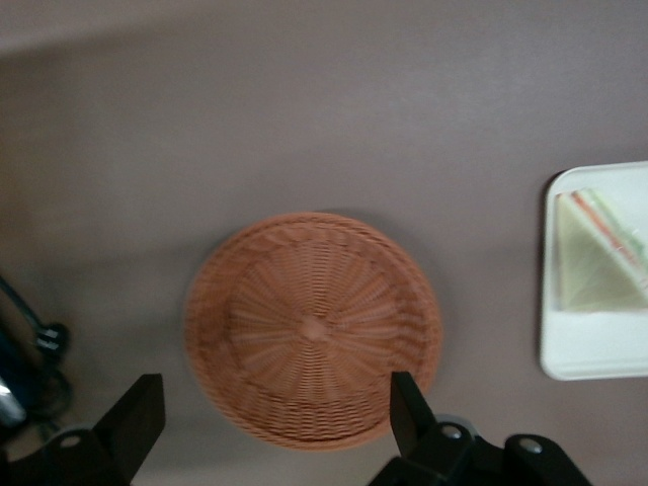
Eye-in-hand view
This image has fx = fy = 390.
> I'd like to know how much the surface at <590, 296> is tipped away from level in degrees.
1°
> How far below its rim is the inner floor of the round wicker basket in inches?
1.7 inches
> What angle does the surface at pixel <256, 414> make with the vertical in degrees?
32°
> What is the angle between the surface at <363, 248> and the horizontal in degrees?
57°
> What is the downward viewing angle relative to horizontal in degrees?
78°
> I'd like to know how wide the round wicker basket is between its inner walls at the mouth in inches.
10.8 inches
